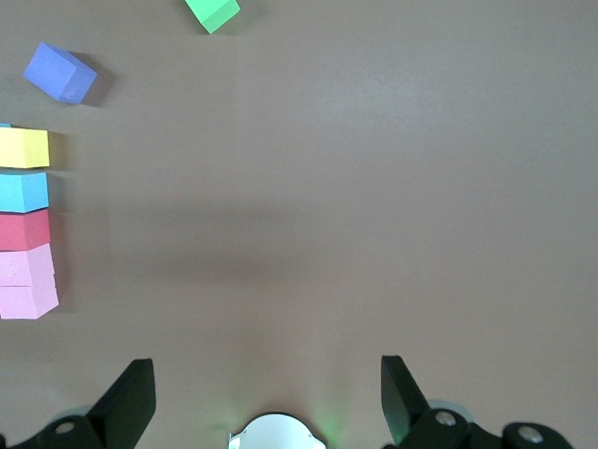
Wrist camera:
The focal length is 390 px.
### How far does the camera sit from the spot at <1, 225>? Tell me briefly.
Around 61.2 centimeters.

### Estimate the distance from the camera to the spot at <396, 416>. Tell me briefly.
13.1 centimeters, roughly.

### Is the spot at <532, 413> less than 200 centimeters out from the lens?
Yes

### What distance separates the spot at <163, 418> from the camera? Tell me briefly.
It's 75.4 centimeters away.

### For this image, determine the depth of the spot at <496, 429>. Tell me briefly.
It's about 74.1 centimeters away.

